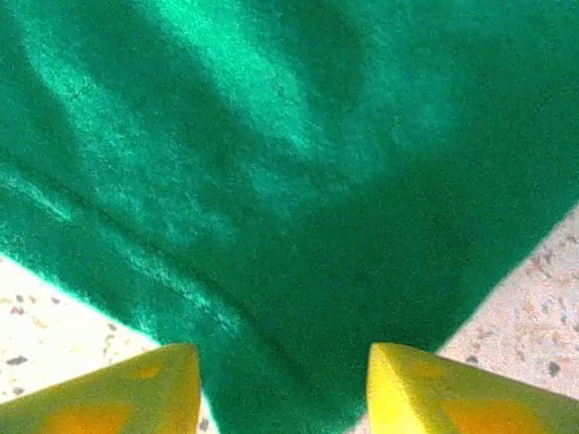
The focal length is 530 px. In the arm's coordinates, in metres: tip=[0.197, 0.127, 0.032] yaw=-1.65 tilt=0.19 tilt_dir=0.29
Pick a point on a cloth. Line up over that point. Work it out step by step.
Cloth: pixel (272, 98)
Spot straight below the gripper: (290, 307)
Error right in the image ~ -0.004 m
Error up in the image ~ 0.045 m
Image right, in the arm's axes = (cos(yaw), sin(yaw)) = (cos(-1.65), sin(-1.65)) = (-0.079, -0.997)
Image up, in the arm's axes = (-sin(yaw), cos(yaw)) = (0.997, -0.079)
Move = error right * image right + error up * image up = -0.004 * (-0.079, -0.997) + 0.045 * (0.997, -0.079) = (0.045, 0.000) m
Goal = tip + move = (0.197, 0.127) + (0.045, 0.000) = (0.242, 0.127) m
Length of the move = sqrt(0.045**2 + 0.000**2) = 0.045 m
Lined up before moving (within 0.02 m)? 0.045 >= 0.02, so no
